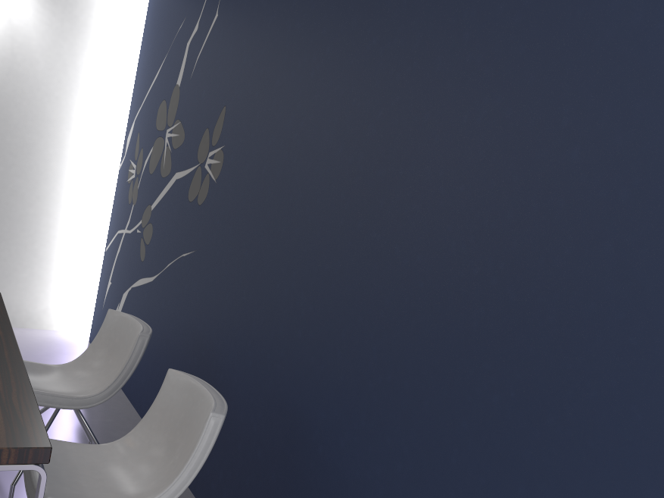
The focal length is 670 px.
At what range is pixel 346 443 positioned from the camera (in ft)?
7.58

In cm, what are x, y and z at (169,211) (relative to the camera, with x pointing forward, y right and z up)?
(439, -106, 25)

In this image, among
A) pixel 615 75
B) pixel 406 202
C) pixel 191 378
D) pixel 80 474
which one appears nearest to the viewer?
pixel 615 75

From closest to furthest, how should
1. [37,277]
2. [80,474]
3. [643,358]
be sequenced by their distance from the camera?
[643,358], [80,474], [37,277]

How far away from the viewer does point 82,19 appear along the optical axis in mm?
5764

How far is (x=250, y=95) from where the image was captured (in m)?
3.47

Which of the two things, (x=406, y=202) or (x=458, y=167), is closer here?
(x=458, y=167)

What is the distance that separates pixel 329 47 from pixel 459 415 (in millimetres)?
1644

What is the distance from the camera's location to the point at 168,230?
4358mm

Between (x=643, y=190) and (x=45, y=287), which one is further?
(x=45, y=287)

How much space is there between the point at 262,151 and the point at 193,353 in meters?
1.20

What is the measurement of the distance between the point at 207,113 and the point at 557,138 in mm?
2724

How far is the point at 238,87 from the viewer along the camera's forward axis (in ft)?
11.9

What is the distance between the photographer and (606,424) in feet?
4.85

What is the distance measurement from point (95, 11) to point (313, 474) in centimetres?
485

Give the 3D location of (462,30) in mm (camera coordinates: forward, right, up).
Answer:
(2075, 404, 673)

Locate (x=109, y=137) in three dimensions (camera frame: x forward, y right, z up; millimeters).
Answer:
(6019, -2012, 1006)

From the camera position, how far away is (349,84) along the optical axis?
2621 millimetres

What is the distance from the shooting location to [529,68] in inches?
71.4

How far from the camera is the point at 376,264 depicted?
2.30 metres

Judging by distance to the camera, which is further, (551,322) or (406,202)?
(406,202)

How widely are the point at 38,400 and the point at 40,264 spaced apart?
324cm

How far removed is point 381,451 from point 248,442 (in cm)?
98
